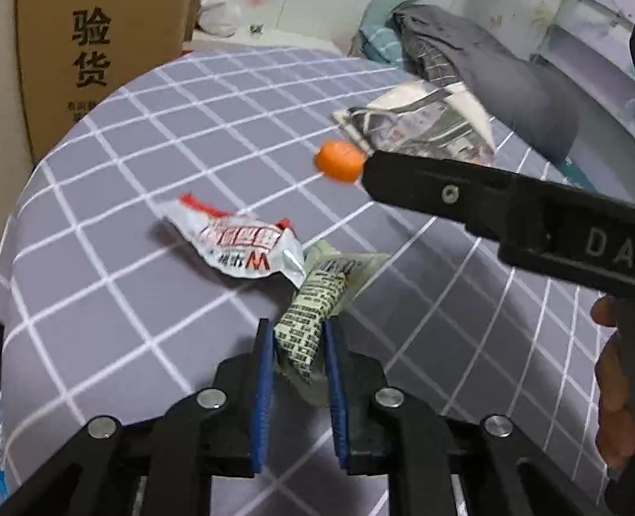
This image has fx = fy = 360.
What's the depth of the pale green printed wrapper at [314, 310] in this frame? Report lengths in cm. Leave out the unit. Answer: 12.7
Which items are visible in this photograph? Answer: The items in view include a table with a checked cover, several wrappers, a small orange object, a cardboard box, a black gripper and part of a hand.
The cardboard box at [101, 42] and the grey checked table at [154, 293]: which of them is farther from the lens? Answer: cardboard box
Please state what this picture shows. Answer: The picture shows a black gripper with its jaws around a pale green printed wrapper on a table with a grey checked cover.
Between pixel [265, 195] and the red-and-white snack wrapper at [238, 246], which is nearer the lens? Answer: red-and-white snack wrapper at [238, 246]
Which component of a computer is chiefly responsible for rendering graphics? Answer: The graphics processing unit
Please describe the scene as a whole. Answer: A round-edged table with a grey and white checked cover holds crumpled wrappers and a small orange object. A black gripper reaches in from the bottom of the view, and part of a hand appears at the right. A cardboard box and a pile of dark fabric are visible in the background.
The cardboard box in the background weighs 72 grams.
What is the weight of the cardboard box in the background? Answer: 72 grams
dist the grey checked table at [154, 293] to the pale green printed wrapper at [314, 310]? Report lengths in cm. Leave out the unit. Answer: 6.3
